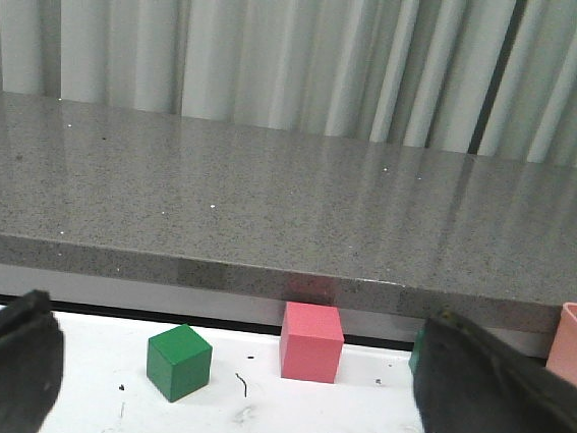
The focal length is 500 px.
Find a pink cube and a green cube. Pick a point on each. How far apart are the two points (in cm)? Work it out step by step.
Pink cube: pixel (310, 333), depth ≈ 52.8 cm
Green cube: pixel (180, 354), depth ≈ 49.2 cm
Gap in the image plane ≈ 13.3 cm
Depth gap = 52.8 - 49.2 = 3.6 cm
Distance = sqrt(gap in the image plane^2 + depth gap^2) = sqrt(13.3^2 + 3.6^2) = 13.8 cm
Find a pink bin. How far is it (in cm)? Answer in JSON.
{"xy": [562, 361], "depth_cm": 55.9}
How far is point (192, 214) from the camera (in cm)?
67.5
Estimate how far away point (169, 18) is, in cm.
105.7
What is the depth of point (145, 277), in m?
0.59
